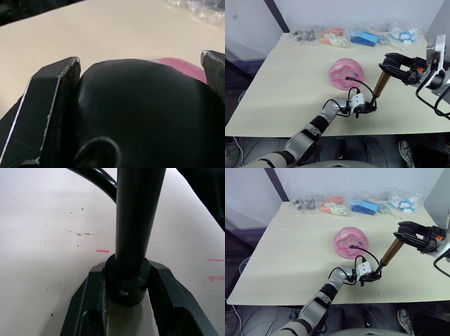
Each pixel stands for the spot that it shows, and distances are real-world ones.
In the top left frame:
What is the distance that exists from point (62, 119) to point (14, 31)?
74.8 centimetres

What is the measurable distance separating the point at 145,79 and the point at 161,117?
0.012 m

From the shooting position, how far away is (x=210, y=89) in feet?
0.271

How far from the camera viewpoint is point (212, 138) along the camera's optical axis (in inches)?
2.79

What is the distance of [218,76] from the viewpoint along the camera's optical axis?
0.084 meters

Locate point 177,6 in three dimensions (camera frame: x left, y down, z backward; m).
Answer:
(-0.167, -0.200, -0.799)

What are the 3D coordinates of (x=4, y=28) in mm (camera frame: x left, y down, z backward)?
(275, -143, -793)

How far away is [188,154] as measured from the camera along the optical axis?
0.067 meters

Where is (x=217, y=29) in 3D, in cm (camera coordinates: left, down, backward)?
(-23.3, -12.1, -69.5)

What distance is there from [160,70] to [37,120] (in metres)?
0.034

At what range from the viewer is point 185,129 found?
0.069 m

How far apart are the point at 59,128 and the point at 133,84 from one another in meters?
0.020

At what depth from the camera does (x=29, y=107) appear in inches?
2.65

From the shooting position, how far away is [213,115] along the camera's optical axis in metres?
0.075

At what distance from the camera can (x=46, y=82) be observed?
0.074 meters

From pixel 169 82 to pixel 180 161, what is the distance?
2.0cm

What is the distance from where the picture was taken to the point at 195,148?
0.068 metres
